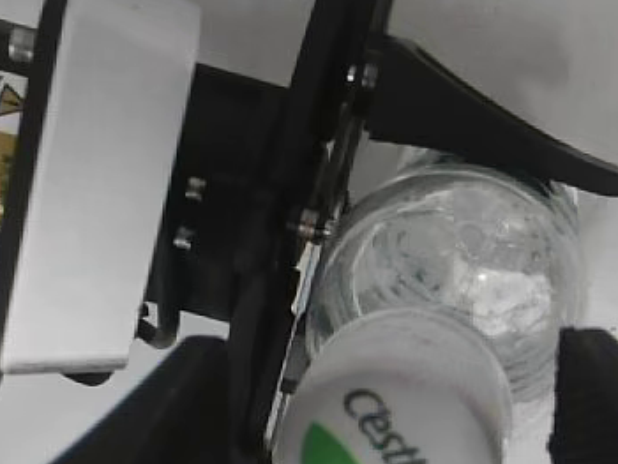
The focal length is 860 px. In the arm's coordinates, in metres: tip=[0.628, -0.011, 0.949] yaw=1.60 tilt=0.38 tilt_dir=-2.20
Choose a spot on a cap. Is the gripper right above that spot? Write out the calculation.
Cap: at (392, 461)
Going straight down, the gripper lands at: (393, 396)
Gap right in the picture ≈ 0.011 m
Gap up in the picture ≈ 0.010 m (measured in the arm's xy plane; from this camera angle, the point appears below the landing spot)
Picture right, in the arm's axes = (cos(yaw), sin(yaw)) = (cos(1.60), sin(1.60)) = (-0.029, 1.000)
Picture up, in the arm's axes = (-sin(yaw), cos(yaw)) = (-1.000, -0.029)
Move = gap right × picture right + gap up × picture up = 0.011 × (-0.029, 1.000) + 0.010 × (-1.000, -0.029) = (-0.010, 0.011) m
New position = tip + move = (0.628, -0.011) + (-0.010, 0.011) = (0.618, 0.000) m
Length of the move = √((-0.010)² + 0.011²) = 0.015 m
Lined up (within 0.02 m)? 0.015 < 0.02, so yes
